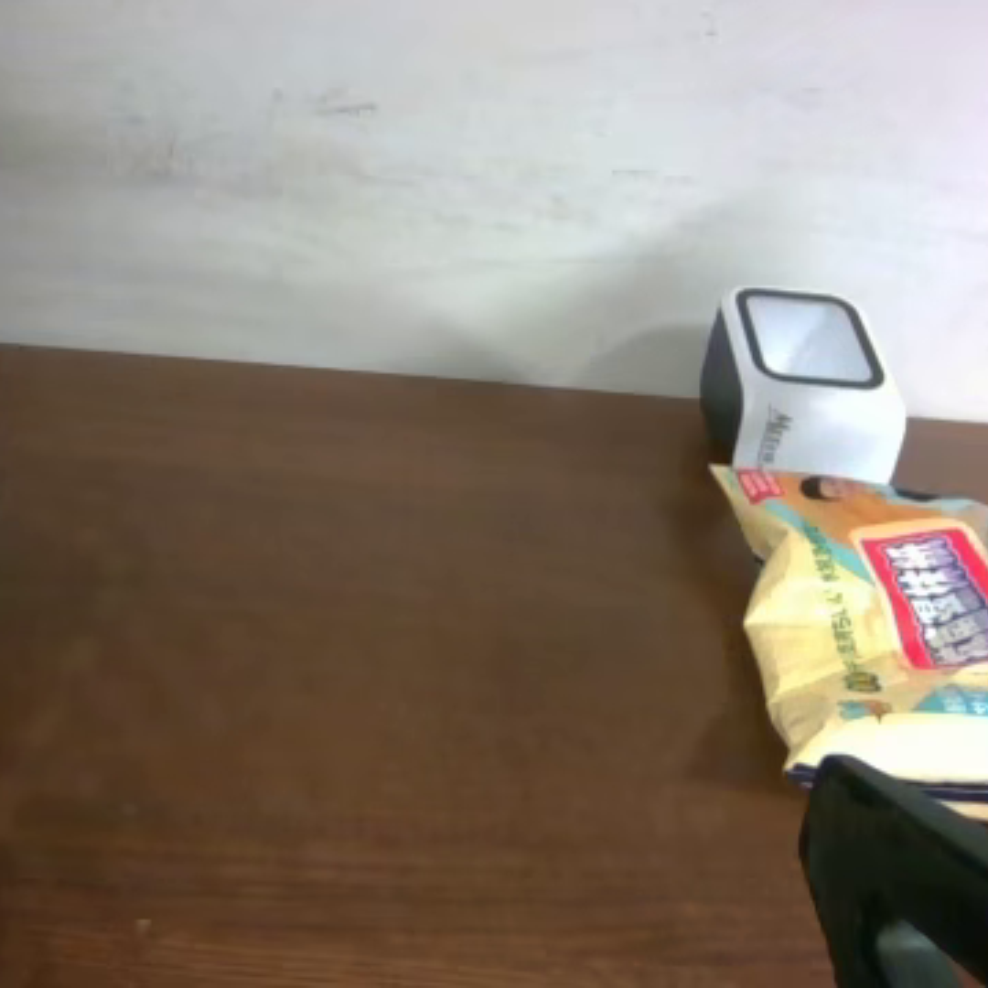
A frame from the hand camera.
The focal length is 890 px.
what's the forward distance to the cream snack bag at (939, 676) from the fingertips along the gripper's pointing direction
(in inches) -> That'd be 7.0 inches.
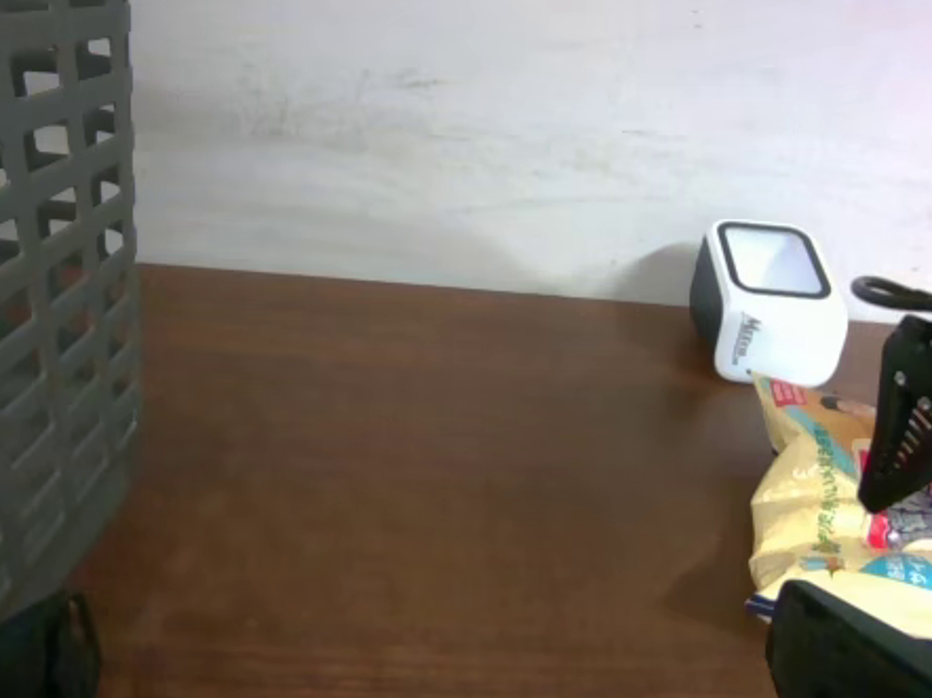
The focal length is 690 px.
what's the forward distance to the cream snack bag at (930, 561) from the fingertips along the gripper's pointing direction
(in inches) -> That'd be 5.9 inches.
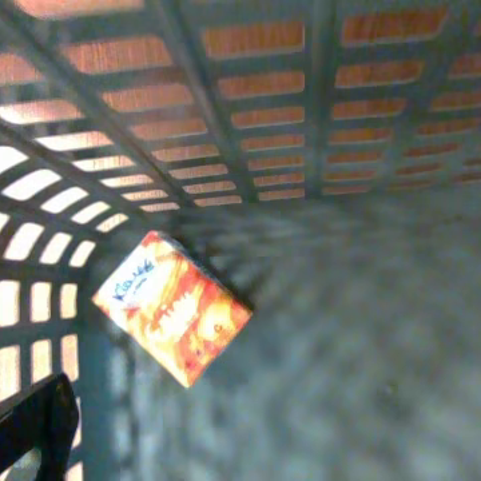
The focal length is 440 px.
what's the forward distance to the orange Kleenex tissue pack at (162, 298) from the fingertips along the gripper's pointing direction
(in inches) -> That'd be 5.1 inches.
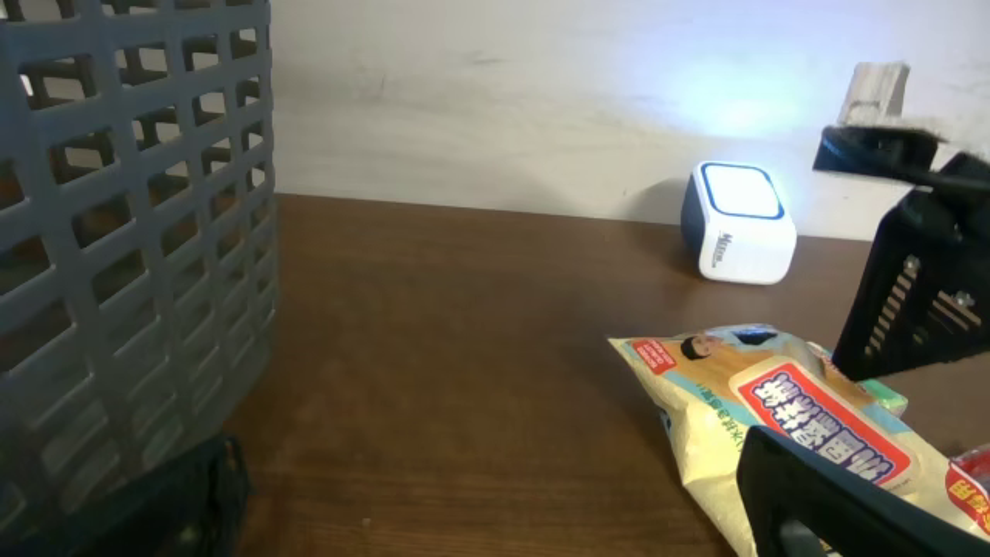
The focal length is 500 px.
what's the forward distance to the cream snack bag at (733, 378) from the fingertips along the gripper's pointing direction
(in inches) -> That'd be 7.1 inches.
